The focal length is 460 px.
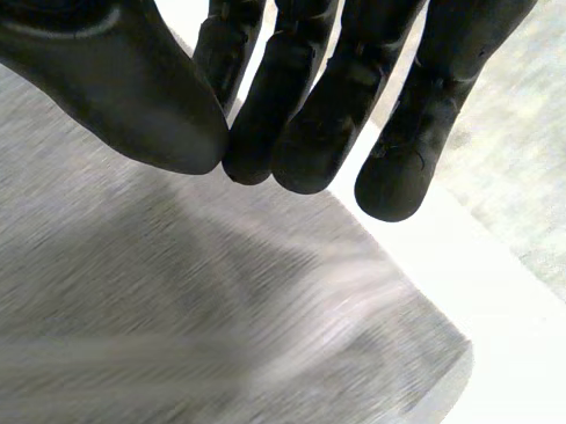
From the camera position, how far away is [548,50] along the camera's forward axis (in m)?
0.631

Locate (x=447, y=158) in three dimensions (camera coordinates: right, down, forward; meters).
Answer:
(0.245, -0.081, 0.708)

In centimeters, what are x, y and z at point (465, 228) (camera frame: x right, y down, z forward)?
(24.2, 2.3, 62.7)

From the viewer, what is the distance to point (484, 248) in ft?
2.028

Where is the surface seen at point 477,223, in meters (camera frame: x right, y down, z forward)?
(0.278, 0.016, 0.679)

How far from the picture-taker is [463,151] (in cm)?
69.7

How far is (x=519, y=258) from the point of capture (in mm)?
688

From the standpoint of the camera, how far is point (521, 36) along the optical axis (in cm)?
64.1

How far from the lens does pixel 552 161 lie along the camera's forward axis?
0.650 meters

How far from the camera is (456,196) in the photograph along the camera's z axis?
711mm

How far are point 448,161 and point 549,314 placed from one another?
248 millimetres

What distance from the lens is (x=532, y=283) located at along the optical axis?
0.639 meters

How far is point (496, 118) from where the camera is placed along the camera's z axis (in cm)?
67.1
